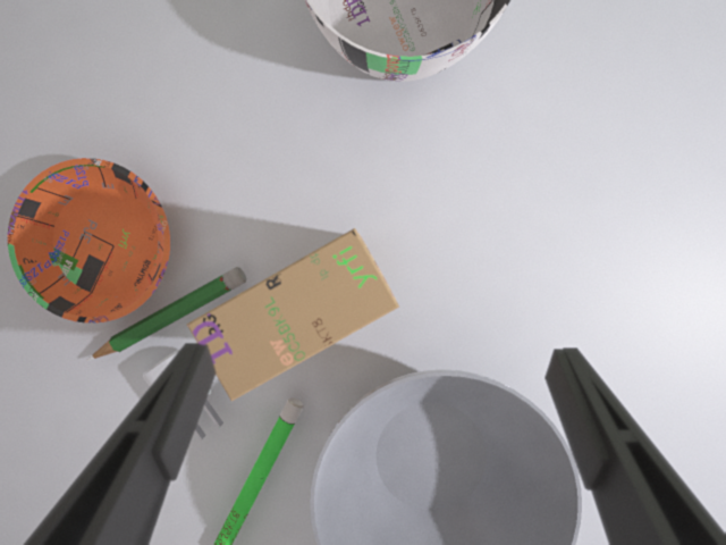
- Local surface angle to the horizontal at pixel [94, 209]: 0°
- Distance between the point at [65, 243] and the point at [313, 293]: 189 mm
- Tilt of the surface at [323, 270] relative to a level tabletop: 0°
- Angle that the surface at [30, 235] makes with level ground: 57°
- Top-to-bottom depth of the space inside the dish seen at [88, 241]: 16 mm
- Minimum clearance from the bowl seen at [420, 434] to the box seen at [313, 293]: 35 mm
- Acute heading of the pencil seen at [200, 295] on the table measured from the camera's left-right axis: 29°
